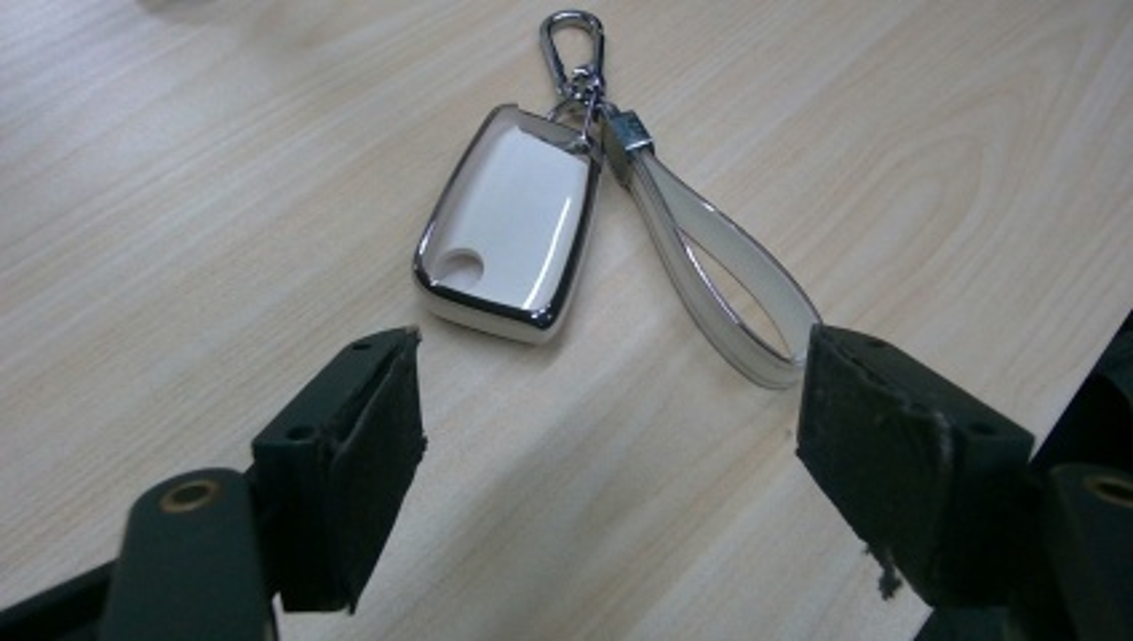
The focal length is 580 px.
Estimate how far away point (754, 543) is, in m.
0.134
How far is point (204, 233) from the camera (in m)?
0.165
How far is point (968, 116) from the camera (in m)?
0.194
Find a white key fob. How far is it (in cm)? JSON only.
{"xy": [498, 260], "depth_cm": 15.1}
